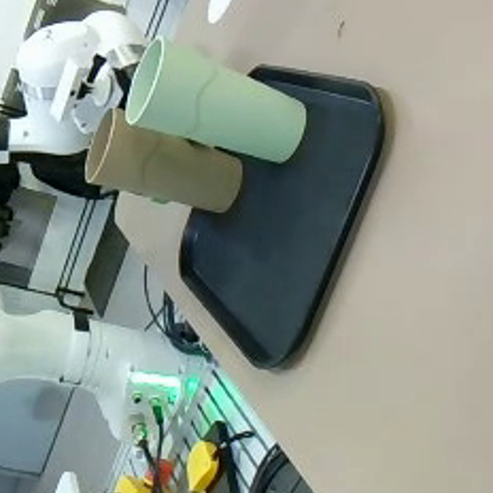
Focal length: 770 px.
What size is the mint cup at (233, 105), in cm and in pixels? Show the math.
True size: about 17.1 cm
Edges: (135, 77), (305, 126)
Apparent size = sqrt((305 - 135)^2 + (126 - 77)^2) = 177 px
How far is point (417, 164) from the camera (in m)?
0.546
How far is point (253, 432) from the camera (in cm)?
97.7
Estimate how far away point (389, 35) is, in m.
0.617
